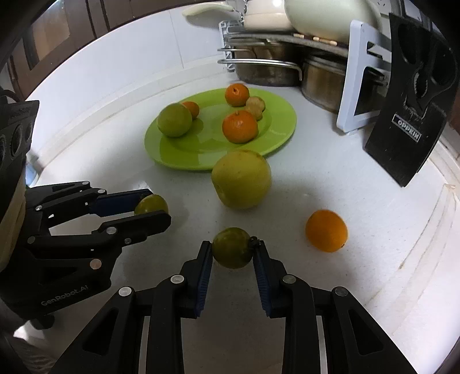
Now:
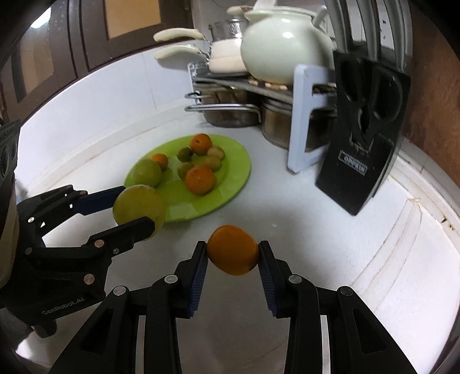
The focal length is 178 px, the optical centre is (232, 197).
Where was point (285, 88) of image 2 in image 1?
[335, 43]
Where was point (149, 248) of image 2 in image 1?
[173, 202]
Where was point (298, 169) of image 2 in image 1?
[347, 129]
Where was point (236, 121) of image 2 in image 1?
[273, 79]
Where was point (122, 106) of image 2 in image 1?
[146, 62]
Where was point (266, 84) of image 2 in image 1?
[315, 38]
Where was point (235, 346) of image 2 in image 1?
[279, 333]
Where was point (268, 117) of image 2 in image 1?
[312, 74]
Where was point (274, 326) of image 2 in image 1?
hidden
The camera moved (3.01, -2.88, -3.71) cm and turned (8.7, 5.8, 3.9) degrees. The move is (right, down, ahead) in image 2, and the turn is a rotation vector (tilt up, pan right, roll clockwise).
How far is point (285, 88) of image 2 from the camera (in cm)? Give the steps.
Same point in image 1: (335, 43)
Lens distortion: too large to triangulate
Depth by eye ≈ 21.3 cm
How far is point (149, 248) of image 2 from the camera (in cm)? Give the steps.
Same point in image 1: (173, 202)
Lens distortion: too large to triangulate
Depth by eye ≈ 20.6 cm
